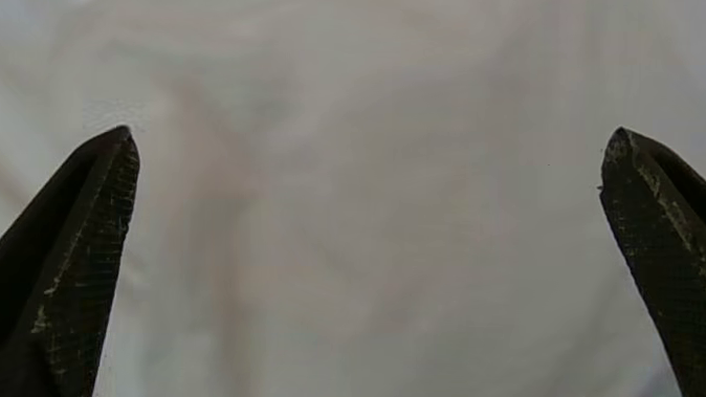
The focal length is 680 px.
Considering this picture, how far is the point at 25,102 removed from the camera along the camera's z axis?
0.367m

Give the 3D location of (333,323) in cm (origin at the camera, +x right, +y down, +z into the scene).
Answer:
(-0.9, 5.4, 29.9)

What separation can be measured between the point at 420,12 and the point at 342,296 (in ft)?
0.422

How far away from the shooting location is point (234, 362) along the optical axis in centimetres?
30.0

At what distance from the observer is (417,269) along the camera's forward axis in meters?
0.292

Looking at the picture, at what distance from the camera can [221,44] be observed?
303mm

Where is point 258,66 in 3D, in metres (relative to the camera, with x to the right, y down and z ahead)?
(-0.043, -0.059, 0.300)

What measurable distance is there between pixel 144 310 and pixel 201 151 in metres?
0.078

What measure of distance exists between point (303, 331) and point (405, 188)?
0.077 metres

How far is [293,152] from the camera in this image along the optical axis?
0.297 meters

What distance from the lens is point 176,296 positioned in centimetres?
30.4

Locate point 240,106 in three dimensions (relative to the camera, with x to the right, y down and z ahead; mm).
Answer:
(-51, -41, 300)

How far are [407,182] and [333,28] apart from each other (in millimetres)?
76

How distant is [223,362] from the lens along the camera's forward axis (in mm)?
301

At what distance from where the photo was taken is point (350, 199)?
295 millimetres

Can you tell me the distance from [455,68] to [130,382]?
21.1cm

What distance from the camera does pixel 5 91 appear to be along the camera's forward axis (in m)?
0.369
